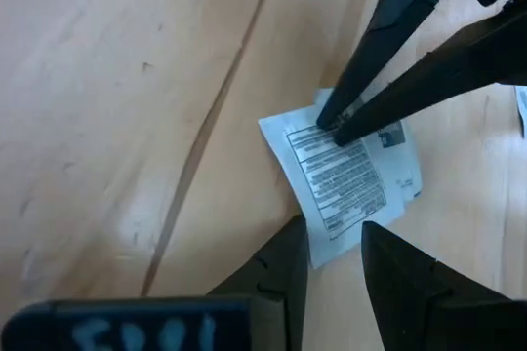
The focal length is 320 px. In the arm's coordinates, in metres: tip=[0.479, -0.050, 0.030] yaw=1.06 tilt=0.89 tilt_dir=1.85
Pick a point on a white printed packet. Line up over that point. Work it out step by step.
White printed packet: pixel (343, 179)
Spot straight below the gripper: (320, 234)
Error right in the image ≈ 0.010 m
Error up in the image ≈ 0.022 m
Image right, in the arm's axes = (cos(yaw), sin(yaw)) = (cos(1.06), sin(1.06)) = (0.489, 0.872)
Image up, in the arm's axes = (-sin(yaw), cos(yaw)) = (-0.872, 0.489)
Move = error right * image right + error up * image up = 0.010 * (0.489, 0.872) + 0.022 * (-0.872, 0.489) = (-0.014, 0.019) m
Goal = tip + move = (0.479, -0.050) + (-0.014, 0.019) = (0.465, -0.031) m
Length of the move = sqrt((-0.014)^2 + 0.019^2) = 0.024 m
Lined up before moving (within 0.02 m)? 0.024 >= 0.02, so no
